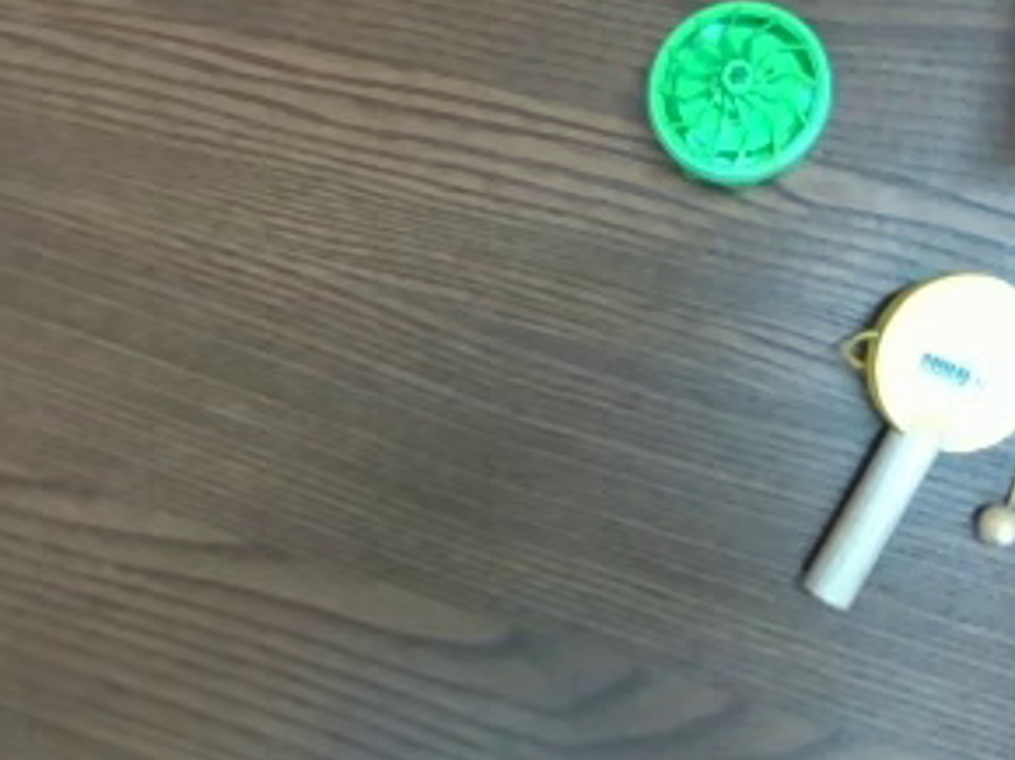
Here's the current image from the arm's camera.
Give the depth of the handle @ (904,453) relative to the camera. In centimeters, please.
31.9 centimeters

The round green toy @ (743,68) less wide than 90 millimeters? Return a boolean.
true

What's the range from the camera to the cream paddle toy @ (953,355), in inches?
12.4 inches

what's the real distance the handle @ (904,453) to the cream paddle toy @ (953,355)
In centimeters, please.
3.0 centimeters

